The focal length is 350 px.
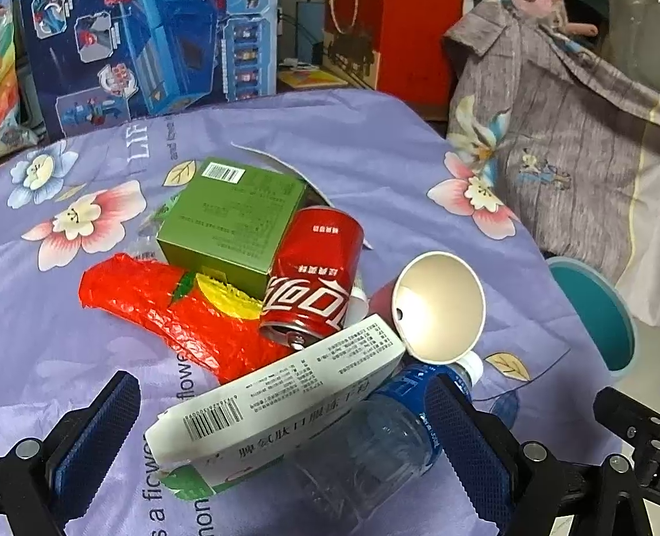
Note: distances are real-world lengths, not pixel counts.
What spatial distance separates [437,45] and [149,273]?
0.74m

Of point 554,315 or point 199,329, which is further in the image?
point 554,315

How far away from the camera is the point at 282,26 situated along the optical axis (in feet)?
2.70

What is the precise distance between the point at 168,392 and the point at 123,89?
495 mm

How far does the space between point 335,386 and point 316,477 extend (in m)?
0.08

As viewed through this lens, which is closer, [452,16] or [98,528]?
[98,528]

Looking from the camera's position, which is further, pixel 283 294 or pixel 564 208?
pixel 564 208

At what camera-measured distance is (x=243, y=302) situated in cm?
26.0

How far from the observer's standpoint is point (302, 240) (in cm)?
24.3

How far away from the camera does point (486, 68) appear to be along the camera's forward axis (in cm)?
58.3

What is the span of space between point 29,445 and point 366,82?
826 mm

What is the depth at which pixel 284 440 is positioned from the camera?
0.19 m

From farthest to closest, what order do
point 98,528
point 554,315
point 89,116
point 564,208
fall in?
point 564,208
point 89,116
point 554,315
point 98,528

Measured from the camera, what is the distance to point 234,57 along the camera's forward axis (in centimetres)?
49.1

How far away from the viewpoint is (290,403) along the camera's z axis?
0.572 feet

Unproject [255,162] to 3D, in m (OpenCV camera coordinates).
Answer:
(-0.101, -0.147, 0.468)

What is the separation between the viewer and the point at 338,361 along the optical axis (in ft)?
0.64

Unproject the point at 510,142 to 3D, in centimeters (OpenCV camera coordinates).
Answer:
(41.5, -27.9, 68.6)

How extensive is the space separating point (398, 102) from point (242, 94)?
27.6 cm

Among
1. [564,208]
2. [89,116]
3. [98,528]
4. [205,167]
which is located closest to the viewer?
[98,528]

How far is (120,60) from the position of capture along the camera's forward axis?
41.4 cm

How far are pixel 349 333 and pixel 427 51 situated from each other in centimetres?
70.4

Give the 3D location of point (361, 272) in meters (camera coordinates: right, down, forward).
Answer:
(0.031, 0.004, 0.354)
